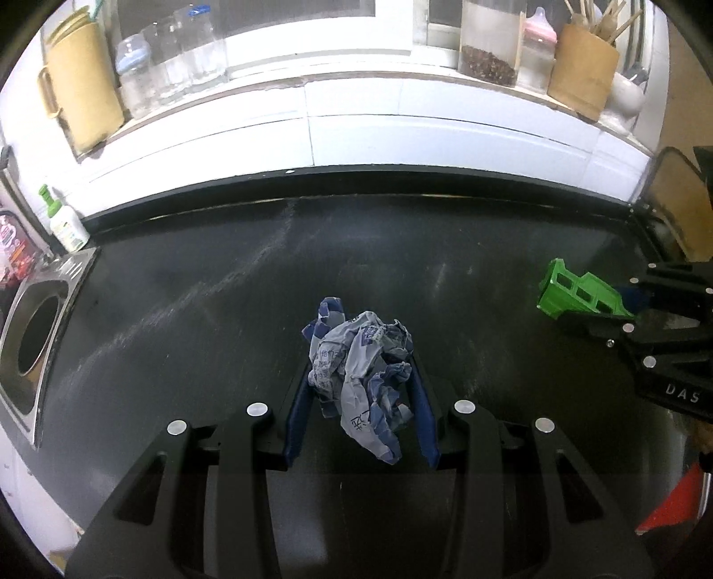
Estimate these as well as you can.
Relative to the camera, is the shell at pixel (x=579, y=295) farther off than the crumpled blue-and-white wrapper at pixel (x=361, y=369)? Return JSON.
Answer: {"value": true}
I wonder if the spot at (x=195, y=354) is further away from the camera than the spot at (x=481, y=124). Return JSON.
Answer: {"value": false}
Which one is more distant from the lens: the black desk at pixel (x=445, y=267) or the spot at (x=436, y=499)? Return JSON.
Answer: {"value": "black desk at pixel (x=445, y=267)"}
How far do you reckon the spot at (x=321, y=495) is from the shell at pixel (x=579, y=295)? [centimeters] Return JSON.
Answer: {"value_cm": 22.6}
I need to know which of the spot at (x=321, y=495) and the spot at (x=149, y=304) is farther from the camera. Return JSON.
Answer: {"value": "spot at (x=149, y=304)"}
Distance of the spot at (x=156, y=396) from the lens? [centimeters] Return JSON.
Answer: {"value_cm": 20.7}
What's the camera depth reading for the spot at (x=254, y=377)? [centimeters] Return JSON.
Answer: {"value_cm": 22.4}
